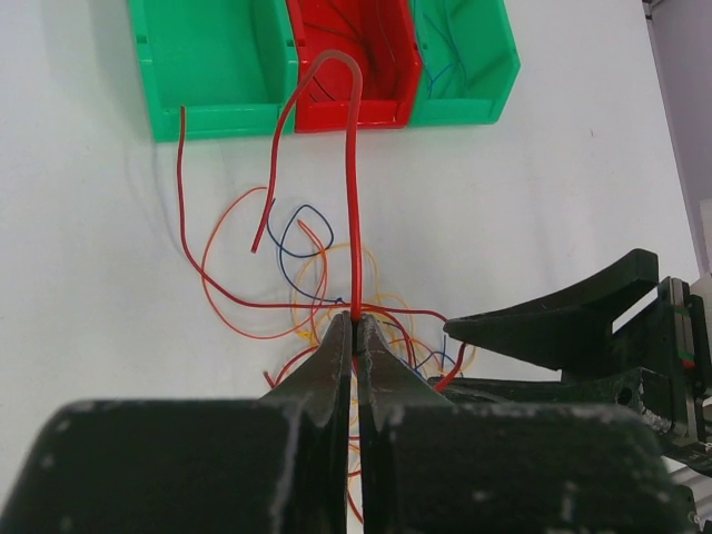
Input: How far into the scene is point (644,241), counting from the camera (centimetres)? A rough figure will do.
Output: 61 cm
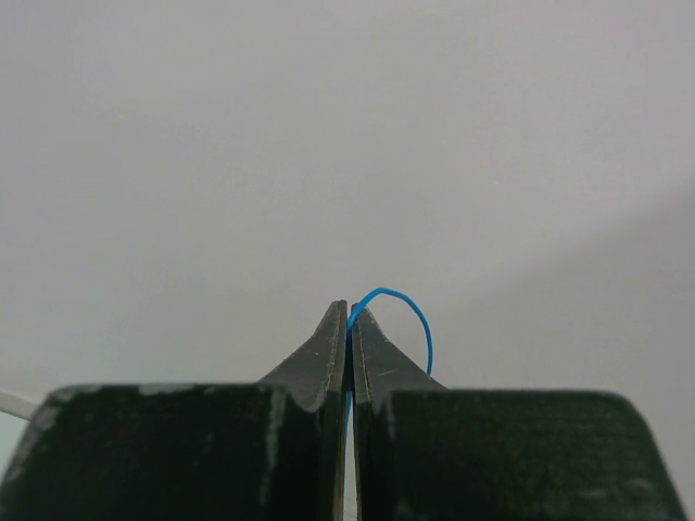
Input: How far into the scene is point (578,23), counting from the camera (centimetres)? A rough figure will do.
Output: 30 cm
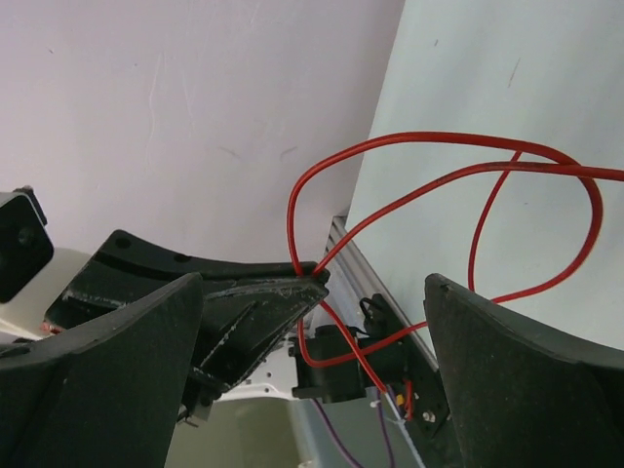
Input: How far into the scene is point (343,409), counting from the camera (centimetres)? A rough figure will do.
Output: 67 cm
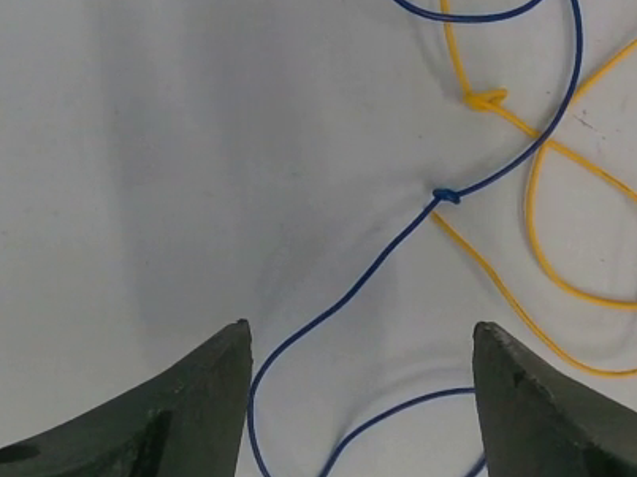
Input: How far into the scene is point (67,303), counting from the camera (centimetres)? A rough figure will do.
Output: 19 cm
